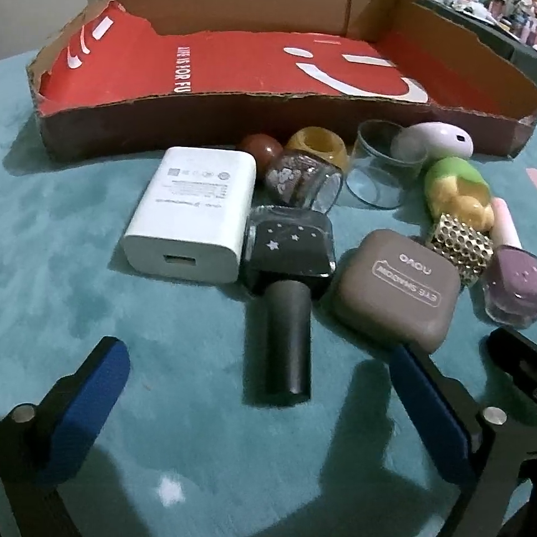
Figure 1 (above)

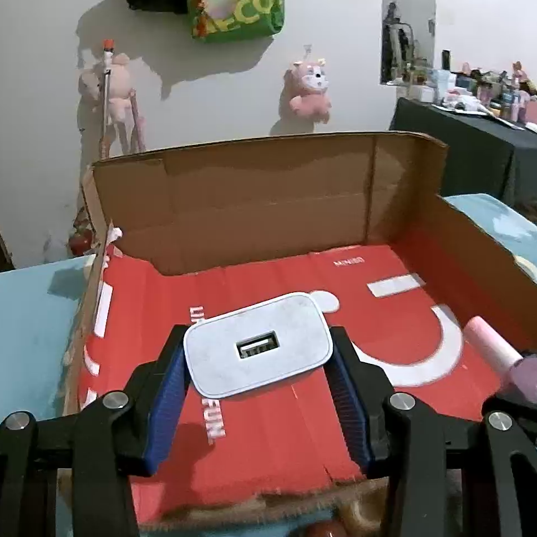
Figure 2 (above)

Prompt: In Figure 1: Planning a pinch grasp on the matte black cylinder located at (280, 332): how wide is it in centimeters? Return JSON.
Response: {"answer_cm": 1.4}

